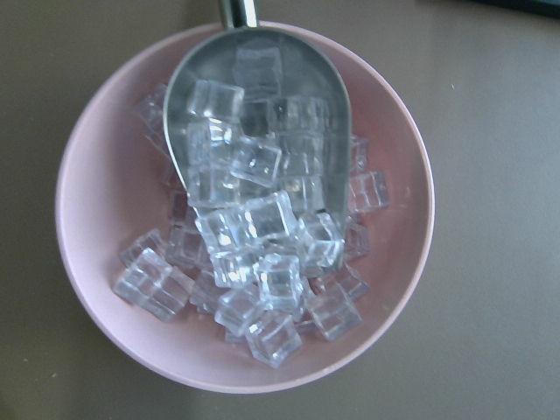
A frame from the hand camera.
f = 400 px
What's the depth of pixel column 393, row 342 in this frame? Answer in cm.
32

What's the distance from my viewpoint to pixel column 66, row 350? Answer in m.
0.30

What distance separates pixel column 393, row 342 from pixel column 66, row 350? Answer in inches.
10

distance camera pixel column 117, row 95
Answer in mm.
222

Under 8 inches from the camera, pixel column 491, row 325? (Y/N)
N

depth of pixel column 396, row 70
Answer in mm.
325

